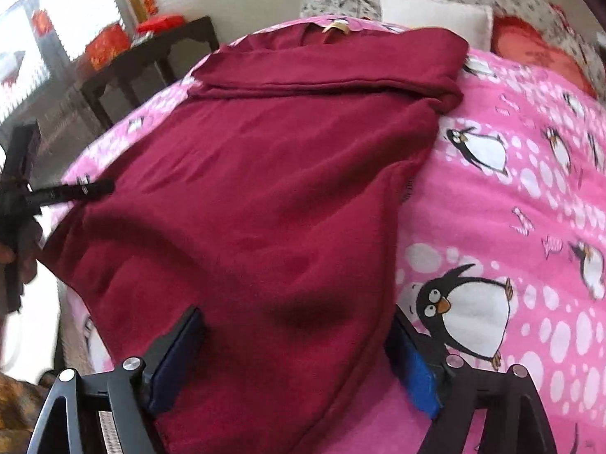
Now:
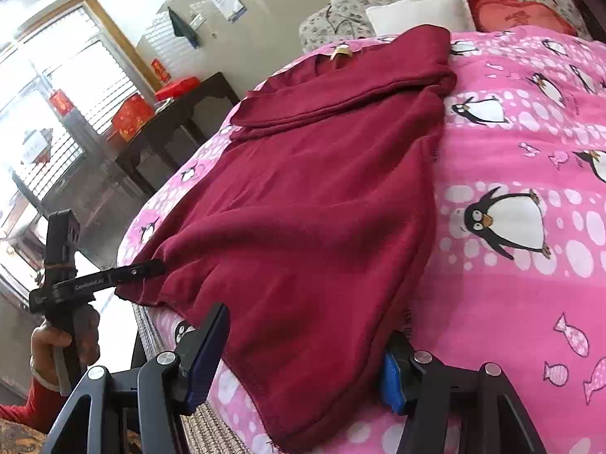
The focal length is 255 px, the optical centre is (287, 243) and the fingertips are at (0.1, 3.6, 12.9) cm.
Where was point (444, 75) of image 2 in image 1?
[449, 91]
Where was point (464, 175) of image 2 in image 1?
[437, 232]
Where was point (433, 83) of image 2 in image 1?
[433, 96]
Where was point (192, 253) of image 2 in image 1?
[108, 234]
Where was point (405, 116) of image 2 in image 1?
[387, 126]
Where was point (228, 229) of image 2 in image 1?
[146, 219]
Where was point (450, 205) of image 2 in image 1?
[407, 272]
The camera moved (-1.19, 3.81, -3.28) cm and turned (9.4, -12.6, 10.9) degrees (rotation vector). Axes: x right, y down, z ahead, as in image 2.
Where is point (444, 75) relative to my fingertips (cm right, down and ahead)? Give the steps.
Same point in image 1: (449, 91)
Lens distortion: too large to triangulate
Depth ≈ 17.7 cm
Right of the camera ≈ 15.8 cm
Down from the camera ≈ -16.9 cm
From the fingertips = (right, down, depth) - fingertips = (15.8, -16.9, 17.7) - (0.1, 3.6, 12.9) = (15.7, -20.5, 4.8) cm
Between the fingers? no
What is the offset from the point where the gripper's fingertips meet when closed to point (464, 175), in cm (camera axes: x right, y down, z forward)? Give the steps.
Same point in image 1: (437, 232)
Lens distortion: too large to triangulate
Depth ≈ 13.2 cm
Right of the camera ≈ 11.5 cm
Down from the camera ≈ -4.4 cm
From the fingertips = (right, down, depth) - fingertips = (11.5, -4.4, 13.2) - (0.1, 3.6, 12.9) = (11.4, -8.0, 0.3) cm
Between the fingers? no
